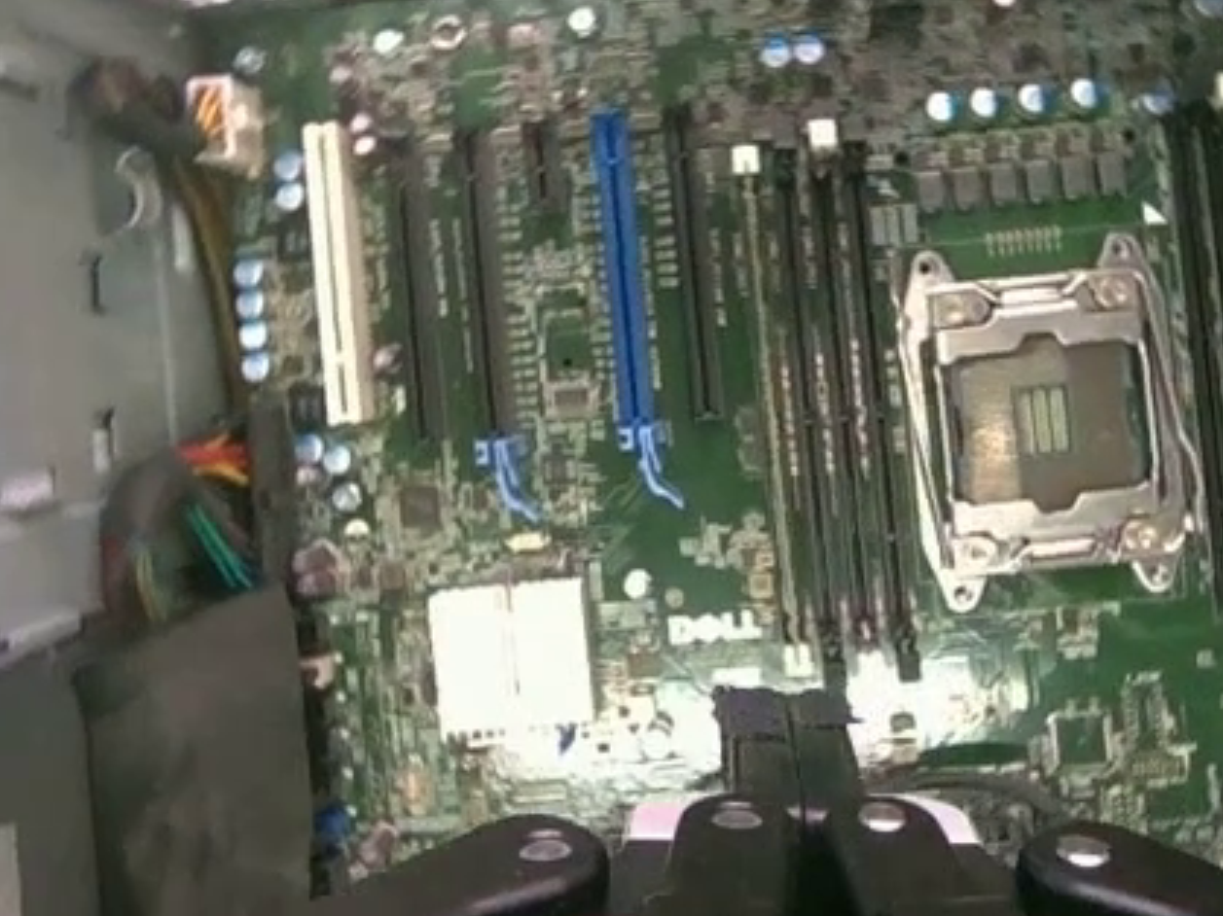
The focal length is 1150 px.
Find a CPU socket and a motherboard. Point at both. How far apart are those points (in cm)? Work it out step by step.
CPU socket: pixel (1052, 441), depth ~ 32.8 cm
Motherboard: pixel (830, 304), depth ~ 33.0 cm
Gap in the image plane ~ 7.4 cm
Depth gap = 33.0 - 32.8 = 0.2 cm
Distance = sqrt(gap in the image plane**2 + depth gap**2) = sqrt(7.4**2 + 0.2**2) = 7.4 cm
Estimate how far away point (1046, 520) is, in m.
0.33
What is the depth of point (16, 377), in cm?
24.8
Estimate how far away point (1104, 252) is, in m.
0.33
